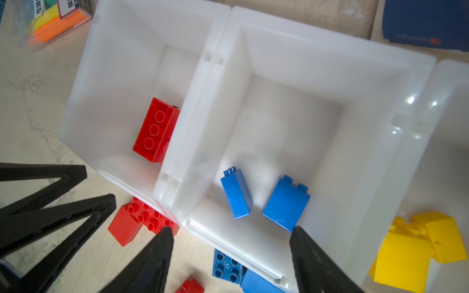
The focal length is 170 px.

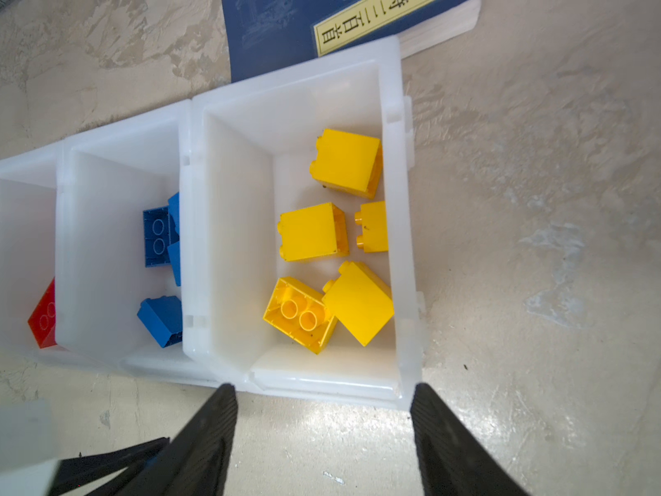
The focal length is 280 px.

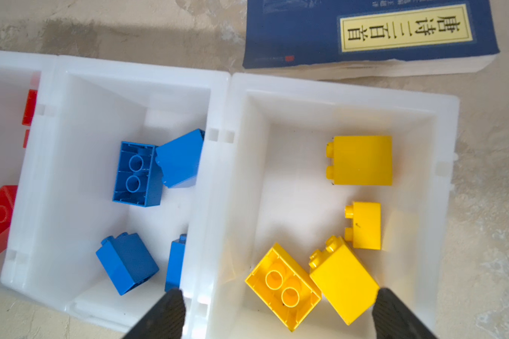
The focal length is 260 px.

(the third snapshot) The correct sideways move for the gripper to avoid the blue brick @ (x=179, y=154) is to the right.
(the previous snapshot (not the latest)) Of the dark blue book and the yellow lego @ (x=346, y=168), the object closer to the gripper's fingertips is the yellow lego.
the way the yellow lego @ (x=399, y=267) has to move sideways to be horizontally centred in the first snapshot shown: left.
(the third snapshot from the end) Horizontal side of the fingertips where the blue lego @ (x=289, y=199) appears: right
